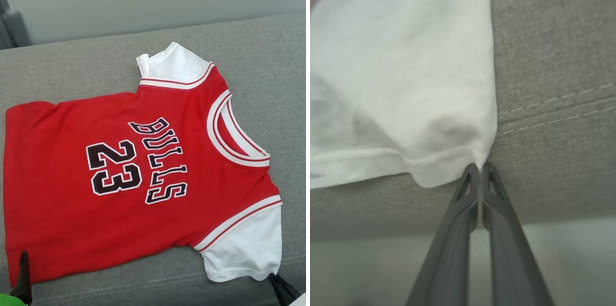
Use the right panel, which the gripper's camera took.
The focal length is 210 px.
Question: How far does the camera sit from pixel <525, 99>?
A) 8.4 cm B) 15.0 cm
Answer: A

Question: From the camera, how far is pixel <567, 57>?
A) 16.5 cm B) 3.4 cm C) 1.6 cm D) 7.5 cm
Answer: D

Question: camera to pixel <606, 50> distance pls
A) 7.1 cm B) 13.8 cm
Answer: A

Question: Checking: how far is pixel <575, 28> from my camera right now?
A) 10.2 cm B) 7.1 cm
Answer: B

